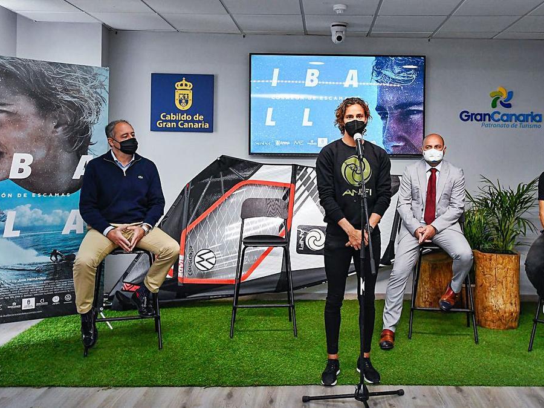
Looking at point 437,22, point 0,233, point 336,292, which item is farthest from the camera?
point 437,22

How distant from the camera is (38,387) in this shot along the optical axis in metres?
2.95

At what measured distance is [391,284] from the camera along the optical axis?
12.3 feet

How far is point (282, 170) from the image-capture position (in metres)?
4.96

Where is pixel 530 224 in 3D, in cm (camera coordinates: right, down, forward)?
(239, 19, 480)

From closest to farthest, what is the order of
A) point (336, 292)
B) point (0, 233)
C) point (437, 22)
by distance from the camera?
1. point (336, 292)
2. point (0, 233)
3. point (437, 22)

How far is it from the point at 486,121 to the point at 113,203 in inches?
138

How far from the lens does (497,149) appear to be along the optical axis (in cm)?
501

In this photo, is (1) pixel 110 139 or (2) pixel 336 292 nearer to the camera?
(2) pixel 336 292

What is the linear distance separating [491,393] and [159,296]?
2884 mm

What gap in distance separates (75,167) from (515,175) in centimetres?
393

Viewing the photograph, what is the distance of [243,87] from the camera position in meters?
5.05

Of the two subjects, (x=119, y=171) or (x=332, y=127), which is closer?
(x=119, y=171)

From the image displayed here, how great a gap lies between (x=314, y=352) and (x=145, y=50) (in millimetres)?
3258

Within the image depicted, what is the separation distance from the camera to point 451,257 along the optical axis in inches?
155

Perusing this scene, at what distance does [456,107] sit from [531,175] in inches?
38.1

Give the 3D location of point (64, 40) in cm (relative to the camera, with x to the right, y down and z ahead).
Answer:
(-186, -146, 480)

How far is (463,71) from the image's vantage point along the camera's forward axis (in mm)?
4998

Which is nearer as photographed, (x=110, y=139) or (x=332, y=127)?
(x=110, y=139)

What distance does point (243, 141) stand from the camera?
199 inches

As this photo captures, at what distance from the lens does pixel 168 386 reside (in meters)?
2.93

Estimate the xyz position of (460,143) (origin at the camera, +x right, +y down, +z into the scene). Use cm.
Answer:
(181, -58, 502)

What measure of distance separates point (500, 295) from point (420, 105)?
192cm
